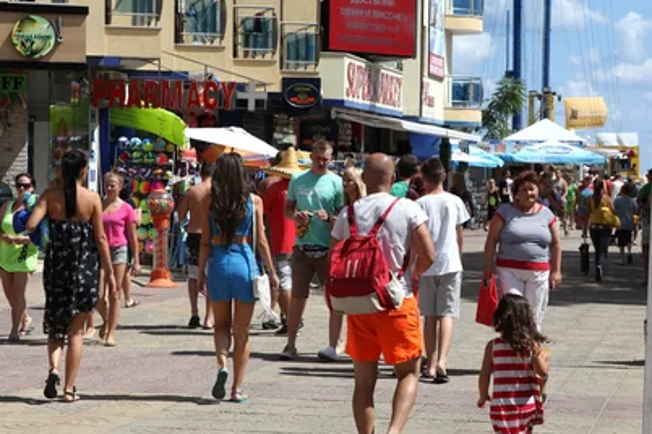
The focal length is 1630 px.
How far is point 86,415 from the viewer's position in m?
10.8

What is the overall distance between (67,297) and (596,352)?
5817mm

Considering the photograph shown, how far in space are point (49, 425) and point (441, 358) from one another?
12.2 ft

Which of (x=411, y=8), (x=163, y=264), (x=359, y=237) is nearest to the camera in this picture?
(x=359, y=237)

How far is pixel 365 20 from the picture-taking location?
42.3 m

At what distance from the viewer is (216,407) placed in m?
11.2

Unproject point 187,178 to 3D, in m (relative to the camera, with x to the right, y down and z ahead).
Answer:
(-2.18, -0.60, 25.76)

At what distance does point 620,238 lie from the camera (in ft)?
97.9

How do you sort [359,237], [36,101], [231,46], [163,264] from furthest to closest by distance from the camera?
[231,46], [36,101], [163,264], [359,237]

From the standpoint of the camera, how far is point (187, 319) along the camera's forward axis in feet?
59.4

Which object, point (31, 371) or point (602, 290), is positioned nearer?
point (31, 371)

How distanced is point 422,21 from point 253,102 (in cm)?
2254

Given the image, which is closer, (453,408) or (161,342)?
(453,408)

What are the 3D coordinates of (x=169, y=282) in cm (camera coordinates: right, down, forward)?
(-223, 93, 2328)

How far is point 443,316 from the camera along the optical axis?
12890mm

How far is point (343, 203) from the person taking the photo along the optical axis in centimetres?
1435

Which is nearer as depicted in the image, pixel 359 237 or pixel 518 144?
pixel 359 237

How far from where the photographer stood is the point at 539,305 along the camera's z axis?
11898 mm

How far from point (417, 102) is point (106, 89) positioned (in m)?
27.1

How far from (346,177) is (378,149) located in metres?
38.5

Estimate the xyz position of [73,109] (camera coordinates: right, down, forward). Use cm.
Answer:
(-431, -184, 2798)

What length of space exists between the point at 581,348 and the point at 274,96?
21.7m

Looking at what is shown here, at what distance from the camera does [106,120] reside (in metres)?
28.6
